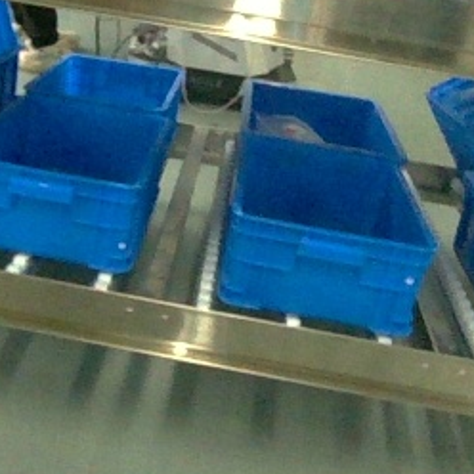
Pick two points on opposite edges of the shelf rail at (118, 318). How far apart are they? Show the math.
Actual span ≈ 8.4 cm
Opposite edges: (114, 346), (123, 295)
Apparent span = √((123 - 114)² + (346 - 295)²) = 52 px
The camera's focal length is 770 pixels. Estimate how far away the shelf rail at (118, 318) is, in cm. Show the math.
Depth = focal length · actual span / apparent span = 770 · 8.4 / 52 = 124.4 cm
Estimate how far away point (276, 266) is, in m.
1.196
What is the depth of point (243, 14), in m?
0.954
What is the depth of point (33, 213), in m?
1.271
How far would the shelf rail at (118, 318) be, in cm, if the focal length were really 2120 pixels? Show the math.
Depth = focal length · actual span / apparent span = 2120 · 8.4 / 52 = 342.5 cm
